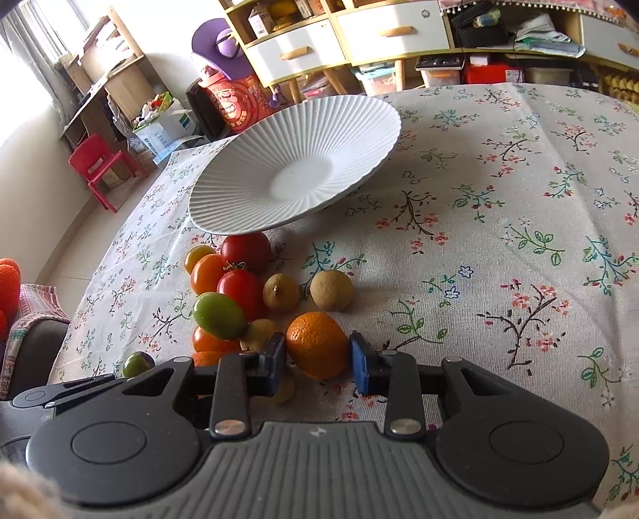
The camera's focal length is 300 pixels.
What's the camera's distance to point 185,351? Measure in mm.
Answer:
Close to 218 mm.
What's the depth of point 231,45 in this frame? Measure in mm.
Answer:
The depth is 949 mm.
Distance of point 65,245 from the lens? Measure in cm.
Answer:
Maybe 168.8 cm.
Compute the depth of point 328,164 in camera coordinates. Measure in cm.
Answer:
27.3 cm.
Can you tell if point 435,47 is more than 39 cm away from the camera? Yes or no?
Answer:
yes
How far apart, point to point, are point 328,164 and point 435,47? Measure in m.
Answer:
Close to 0.919 m.
